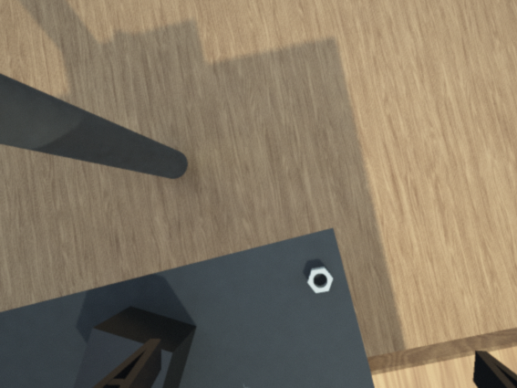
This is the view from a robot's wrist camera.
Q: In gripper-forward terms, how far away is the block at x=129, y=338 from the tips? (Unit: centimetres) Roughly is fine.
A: 10 centimetres from the fingertips.
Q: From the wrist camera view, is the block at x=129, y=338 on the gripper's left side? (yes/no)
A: Yes.
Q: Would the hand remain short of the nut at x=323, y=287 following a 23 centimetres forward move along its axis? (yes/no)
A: No.
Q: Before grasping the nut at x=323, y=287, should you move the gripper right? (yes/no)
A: Yes.
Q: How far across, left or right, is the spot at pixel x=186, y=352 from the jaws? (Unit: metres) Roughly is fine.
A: About 0.08 metres left.
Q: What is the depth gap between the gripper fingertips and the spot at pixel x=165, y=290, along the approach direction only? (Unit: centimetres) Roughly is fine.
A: Around 16 centimetres forward.
